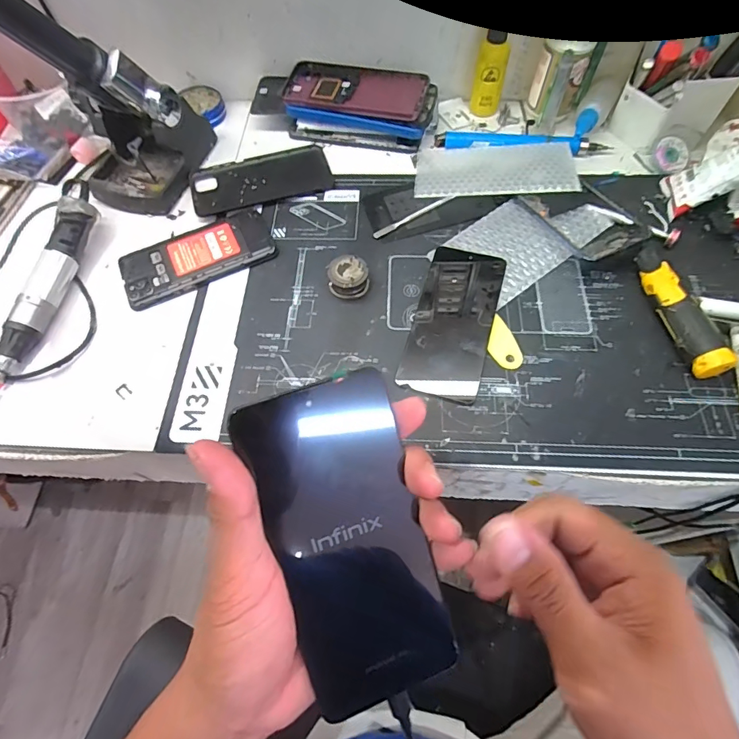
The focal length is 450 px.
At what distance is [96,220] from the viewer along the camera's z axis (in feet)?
1.605

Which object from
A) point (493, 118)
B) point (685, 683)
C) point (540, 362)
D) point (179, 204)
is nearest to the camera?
point (685, 683)

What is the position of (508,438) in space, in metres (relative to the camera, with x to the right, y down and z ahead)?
(0.116, 0.058, 0.375)

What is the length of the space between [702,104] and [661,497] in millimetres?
415

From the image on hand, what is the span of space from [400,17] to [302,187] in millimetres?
225

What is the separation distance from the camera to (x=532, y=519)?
0.695 ft

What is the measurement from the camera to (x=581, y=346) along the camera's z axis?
41.2 cm

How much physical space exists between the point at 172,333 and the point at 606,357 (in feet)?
1.335

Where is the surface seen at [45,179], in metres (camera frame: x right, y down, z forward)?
(-0.388, -0.227, 0.534)

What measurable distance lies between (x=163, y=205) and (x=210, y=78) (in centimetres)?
21.3

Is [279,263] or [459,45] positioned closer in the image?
[279,263]

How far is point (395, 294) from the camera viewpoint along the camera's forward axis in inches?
17.54

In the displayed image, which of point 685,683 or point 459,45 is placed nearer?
point 685,683

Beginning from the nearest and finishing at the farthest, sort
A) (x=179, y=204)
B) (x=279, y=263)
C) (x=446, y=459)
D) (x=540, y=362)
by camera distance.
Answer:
(x=446, y=459)
(x=540, y=362)
(x=279, y=263)
(x=179, y=204)

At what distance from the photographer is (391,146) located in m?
0.547

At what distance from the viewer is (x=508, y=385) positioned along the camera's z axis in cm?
39.6

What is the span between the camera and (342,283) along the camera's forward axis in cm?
42.2

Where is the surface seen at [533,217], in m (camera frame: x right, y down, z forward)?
(0.174, -0.161, 0.473)

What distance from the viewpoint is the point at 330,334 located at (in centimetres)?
42.5

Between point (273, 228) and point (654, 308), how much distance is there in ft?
1.290

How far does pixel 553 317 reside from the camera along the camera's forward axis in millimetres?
427

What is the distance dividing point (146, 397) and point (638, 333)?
45.8 centimetres

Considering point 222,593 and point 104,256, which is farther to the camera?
point 104,256
